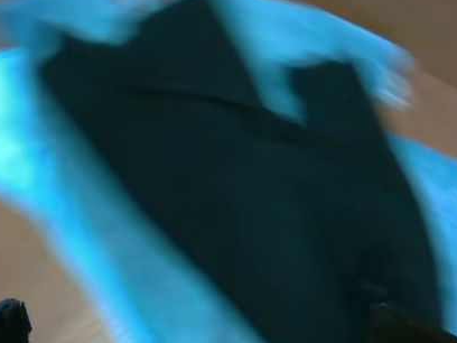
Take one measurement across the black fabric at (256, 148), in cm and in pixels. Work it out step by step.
True span ~ 40.6 cm
Endpoints: (144, 21), (394, 303)
Span in the image = sqrt((394 - 144)**2 + (303 - 21)**2) = 377 px
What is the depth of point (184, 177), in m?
0.354
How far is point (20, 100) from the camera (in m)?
0.431
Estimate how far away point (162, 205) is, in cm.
34.2
